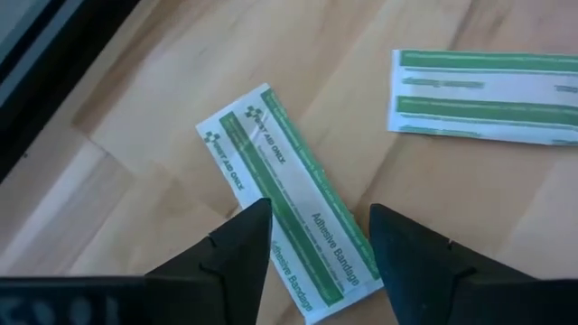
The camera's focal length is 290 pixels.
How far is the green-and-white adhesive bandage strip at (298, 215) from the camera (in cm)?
11.8
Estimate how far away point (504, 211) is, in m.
0.11
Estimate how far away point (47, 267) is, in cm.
13.3
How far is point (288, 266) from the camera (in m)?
0.11
